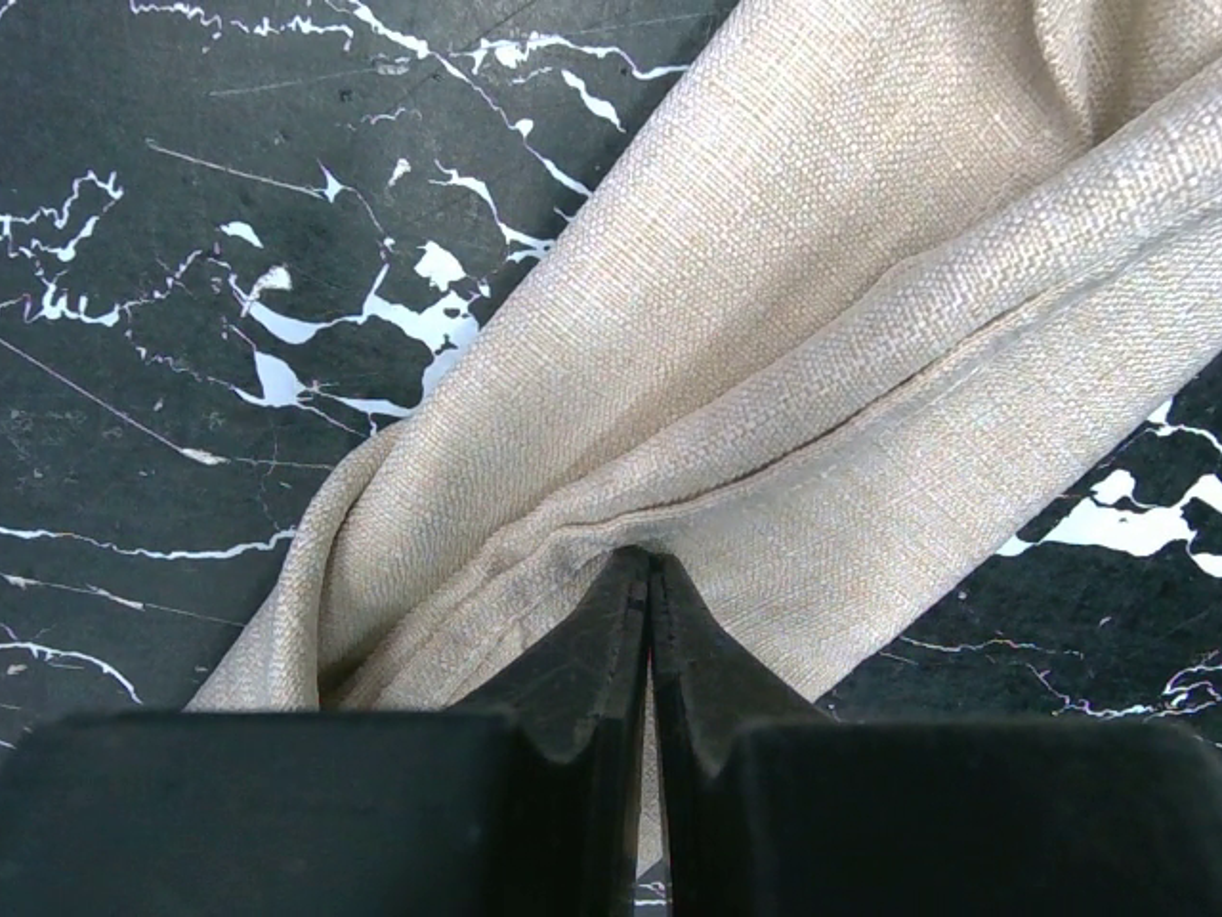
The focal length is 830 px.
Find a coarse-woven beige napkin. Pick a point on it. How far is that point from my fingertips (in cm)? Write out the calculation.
Where the fingertips would meet: pixel (645, 564), depth ≈ 14.9 cm
Coarse-woven beige napkin: pixel (928, 297), depth ≈ 10.8 cm
Forward = object depth − fingertip depth = 10.8 − 14.9 = -4.1 cm
Right of the fingertips ≈ 3.8 cm
Down from the fingertips ≈ -4.0 cm
Distance = √(forward² + right² + down²) = √((-4.1)² + 3.8² + (-4.0)²) = 6.9 cm
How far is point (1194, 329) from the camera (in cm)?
12.2
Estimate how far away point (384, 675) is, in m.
0.147
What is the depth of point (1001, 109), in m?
0.122
